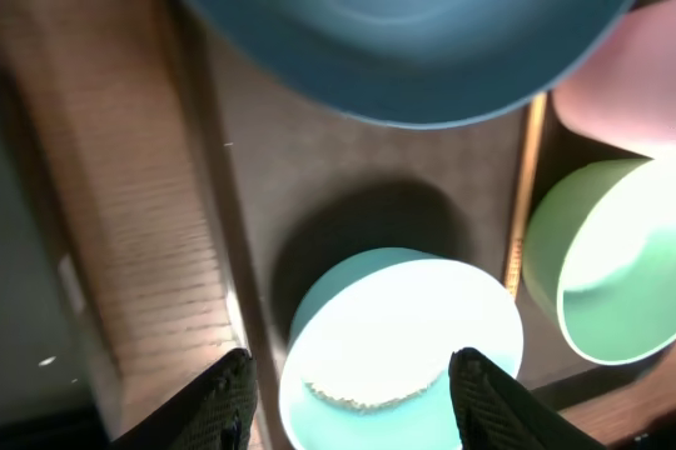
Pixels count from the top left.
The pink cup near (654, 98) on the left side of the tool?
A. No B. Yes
A. No
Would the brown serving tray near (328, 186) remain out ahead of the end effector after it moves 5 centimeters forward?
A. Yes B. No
A. Yes
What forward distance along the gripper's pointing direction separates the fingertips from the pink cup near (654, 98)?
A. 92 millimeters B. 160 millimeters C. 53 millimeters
A. 92 millimeters
